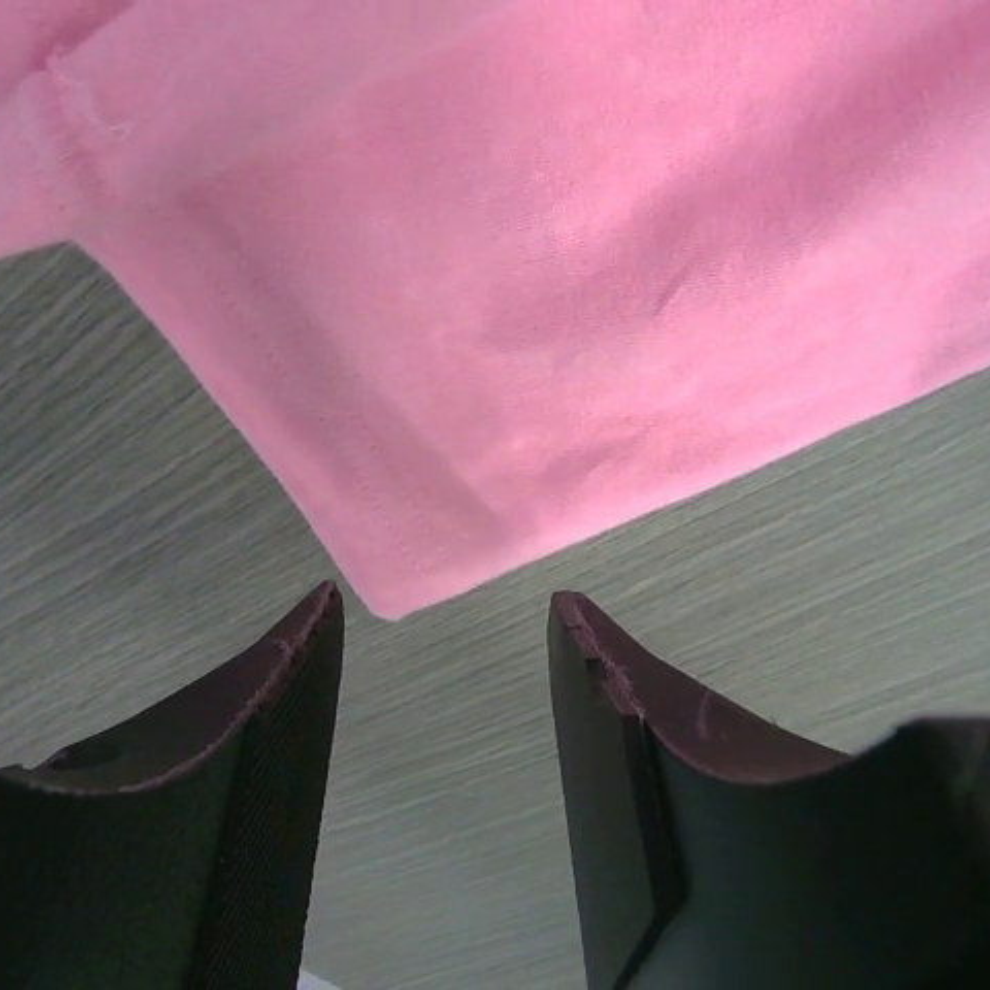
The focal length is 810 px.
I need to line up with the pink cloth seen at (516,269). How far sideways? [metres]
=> 0.012 m to the right or so.
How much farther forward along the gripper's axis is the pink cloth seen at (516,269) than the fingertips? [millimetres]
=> It's 46 mm.
